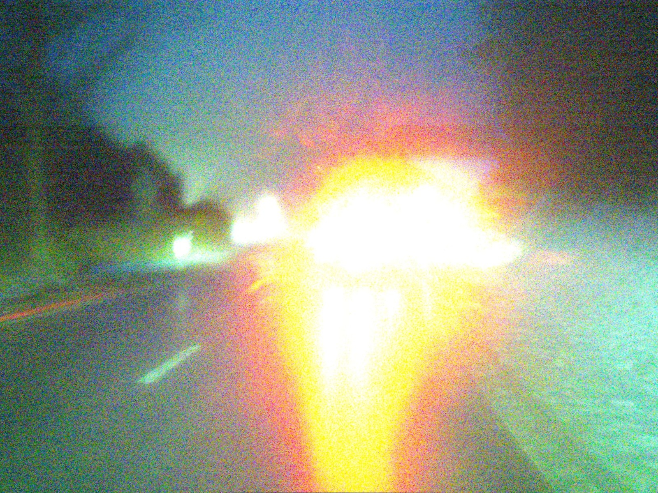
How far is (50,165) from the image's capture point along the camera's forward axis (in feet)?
103

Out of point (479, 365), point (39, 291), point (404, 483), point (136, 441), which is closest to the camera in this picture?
point (404, 483)

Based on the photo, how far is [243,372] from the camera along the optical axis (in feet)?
46.3

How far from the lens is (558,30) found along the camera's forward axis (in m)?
37.9

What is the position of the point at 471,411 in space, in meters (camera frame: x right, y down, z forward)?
(1.15, 1.32, 11.40)

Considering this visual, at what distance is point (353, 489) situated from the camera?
26.1 feet

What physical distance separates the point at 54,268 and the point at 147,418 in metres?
21.1

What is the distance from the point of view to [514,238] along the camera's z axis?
179ft

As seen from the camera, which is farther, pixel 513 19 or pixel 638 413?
pixel 513 19

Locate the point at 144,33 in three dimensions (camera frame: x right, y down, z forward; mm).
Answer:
(-4416, -5079, 33648)

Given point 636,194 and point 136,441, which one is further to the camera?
point 636,194

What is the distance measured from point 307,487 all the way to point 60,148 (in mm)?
28146

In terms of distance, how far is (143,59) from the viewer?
120 ft

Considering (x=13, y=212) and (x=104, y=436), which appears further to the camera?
(x=13, y=212)

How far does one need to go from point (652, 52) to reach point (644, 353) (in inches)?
568

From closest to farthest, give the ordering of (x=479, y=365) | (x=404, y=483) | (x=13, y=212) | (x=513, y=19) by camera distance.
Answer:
(x=404, y=483) → (x=479, y=365) → (x=13, y=212) → (x=513, y=19)

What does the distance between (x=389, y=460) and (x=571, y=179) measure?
135 feet

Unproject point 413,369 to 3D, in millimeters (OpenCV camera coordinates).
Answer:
(841, 1217, 14080)

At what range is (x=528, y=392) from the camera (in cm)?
1205

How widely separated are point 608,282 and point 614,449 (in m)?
16.5

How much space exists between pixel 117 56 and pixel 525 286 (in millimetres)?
12856

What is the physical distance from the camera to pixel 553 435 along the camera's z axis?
994 centimetres

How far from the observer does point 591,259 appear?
98.0 ft
